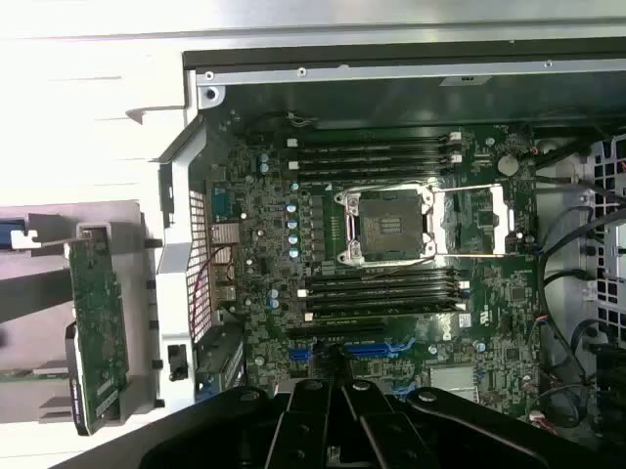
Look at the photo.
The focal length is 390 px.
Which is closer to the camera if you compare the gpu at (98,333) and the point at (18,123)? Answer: gpu at (98,333)
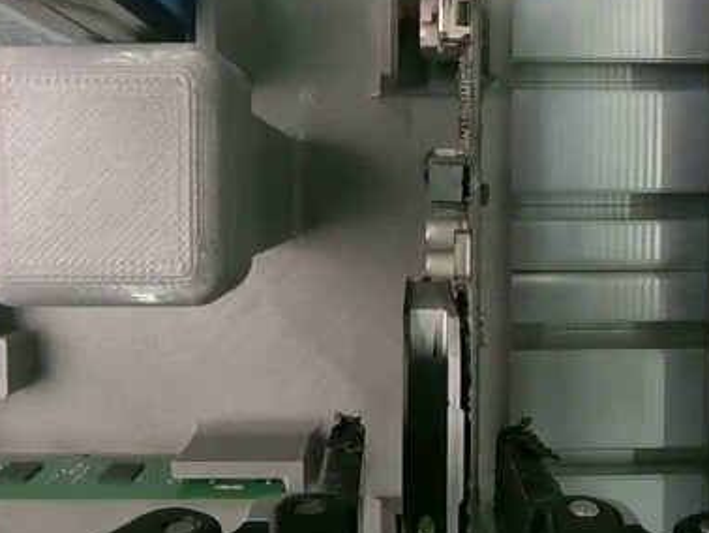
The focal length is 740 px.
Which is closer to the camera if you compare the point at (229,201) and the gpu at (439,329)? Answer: point at (229,201)
